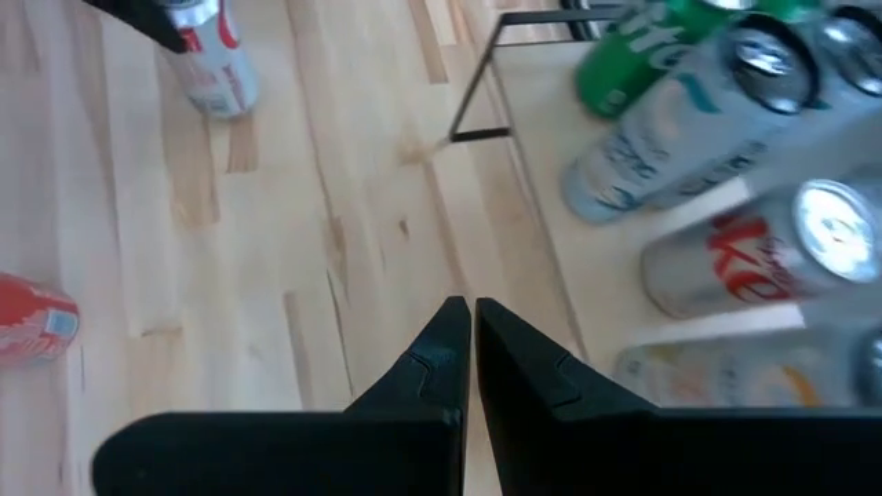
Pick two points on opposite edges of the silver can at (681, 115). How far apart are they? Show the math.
Physical size ≈ 4.9 cm
Opposite edges: (661, 81), (709, 162)
Size in the image = √((709 - 661)² + (162 - 81)²) = 94 px
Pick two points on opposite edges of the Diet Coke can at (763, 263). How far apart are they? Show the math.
Physical size ≈ 5.6 cm
Opposite edges: (748, 205), (773, 302)
Size in the image = √((773 - 748)² + (302 - 205)²) = 100 px
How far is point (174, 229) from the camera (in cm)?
41.4
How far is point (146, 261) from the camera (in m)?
0.401
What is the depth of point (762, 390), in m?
0.192
